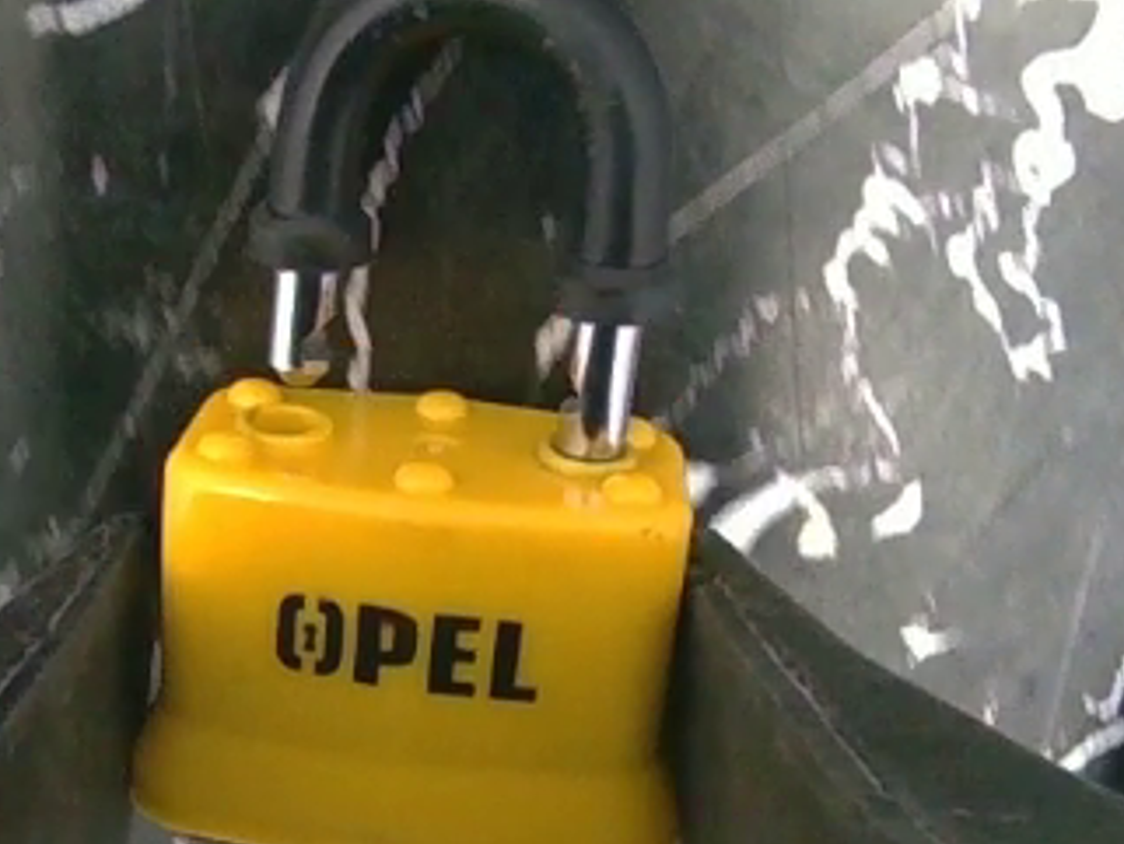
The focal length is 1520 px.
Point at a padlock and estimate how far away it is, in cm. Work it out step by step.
Pixel: (428, 541)
Edge pixels: (211, 399), (641, 422)
Size in pixels = sqrt((641 - 211)^2 + (422 - 399)^2) = 431 px
Real size: about 3.7 cm
Depth = focal length * real size / size in pixels = 1520 * 3.7 / 431 = 13.0 cm
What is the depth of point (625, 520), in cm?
12.3
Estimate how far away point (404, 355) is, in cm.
14.3
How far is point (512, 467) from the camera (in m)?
0.129
